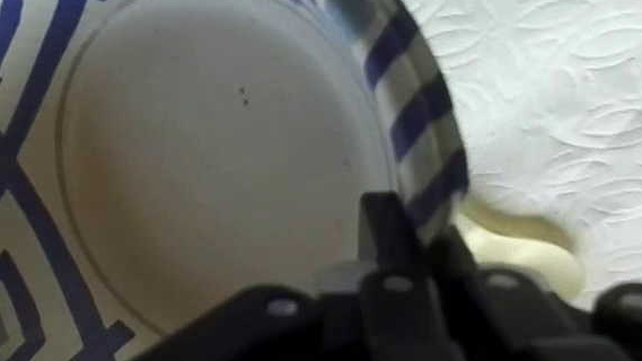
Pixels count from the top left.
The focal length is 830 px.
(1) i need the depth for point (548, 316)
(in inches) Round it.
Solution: roughly 5 in
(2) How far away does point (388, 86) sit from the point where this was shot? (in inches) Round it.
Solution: roughly 6 in
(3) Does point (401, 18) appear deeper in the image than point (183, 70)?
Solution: no
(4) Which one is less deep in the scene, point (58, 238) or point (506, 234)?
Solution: point (58, 238)
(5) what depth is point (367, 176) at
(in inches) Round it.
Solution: roughly 7 in
